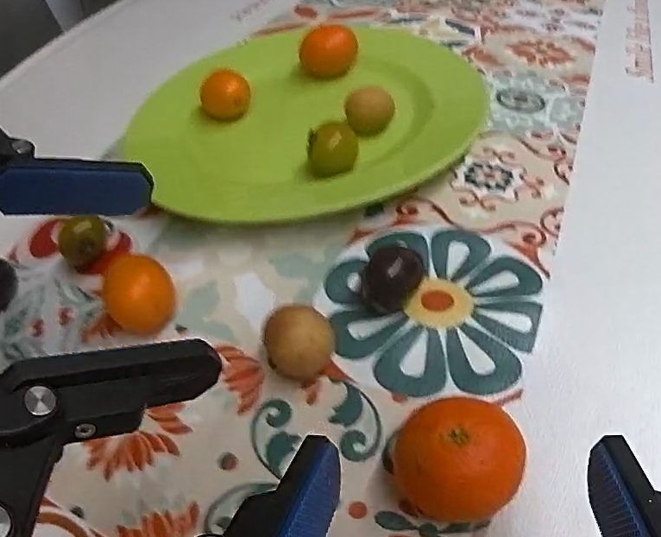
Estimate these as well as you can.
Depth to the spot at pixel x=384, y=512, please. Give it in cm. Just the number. 16.4
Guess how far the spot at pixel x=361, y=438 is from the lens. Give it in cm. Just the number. 18.3
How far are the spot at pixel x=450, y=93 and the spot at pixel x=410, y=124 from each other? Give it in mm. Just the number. 35
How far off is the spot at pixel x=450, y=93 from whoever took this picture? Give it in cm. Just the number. 30.7
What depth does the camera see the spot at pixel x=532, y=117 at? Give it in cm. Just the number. 31.3
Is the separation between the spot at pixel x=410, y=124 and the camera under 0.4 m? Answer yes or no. Yes.
